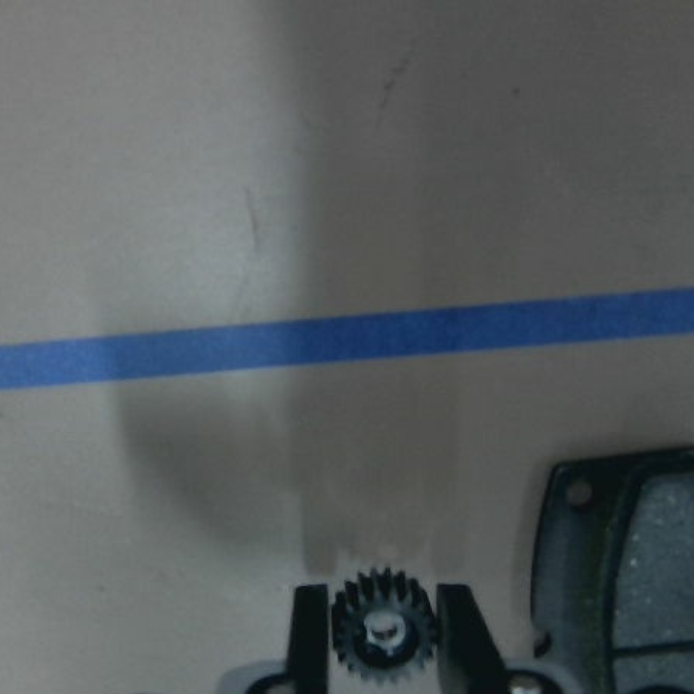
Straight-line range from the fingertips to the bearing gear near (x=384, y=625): 1.0 centimeters.
